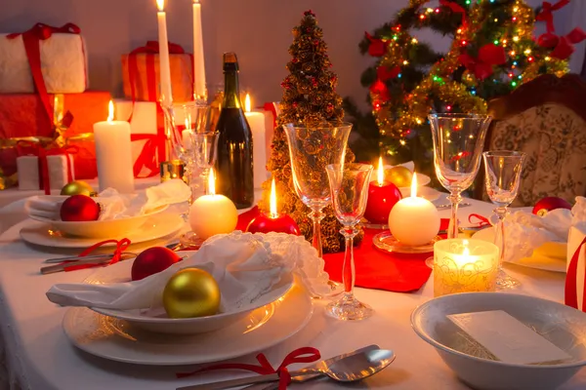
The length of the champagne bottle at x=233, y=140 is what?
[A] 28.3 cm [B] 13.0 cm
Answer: [A] 28.3 cm
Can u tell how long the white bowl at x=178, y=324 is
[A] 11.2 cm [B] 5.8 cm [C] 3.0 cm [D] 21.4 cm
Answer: [D] 21.4 cm
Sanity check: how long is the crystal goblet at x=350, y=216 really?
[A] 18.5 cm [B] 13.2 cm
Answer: [A] 18.5 cm
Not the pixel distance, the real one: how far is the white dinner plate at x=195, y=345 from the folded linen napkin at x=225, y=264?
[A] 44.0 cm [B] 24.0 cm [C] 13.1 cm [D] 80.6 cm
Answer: [C] 13.1 cm
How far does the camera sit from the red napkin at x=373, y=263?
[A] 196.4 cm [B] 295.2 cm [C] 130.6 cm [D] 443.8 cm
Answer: [C] 130.6 cm
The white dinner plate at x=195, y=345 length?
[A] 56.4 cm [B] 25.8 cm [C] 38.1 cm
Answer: [B] 25.8 cm
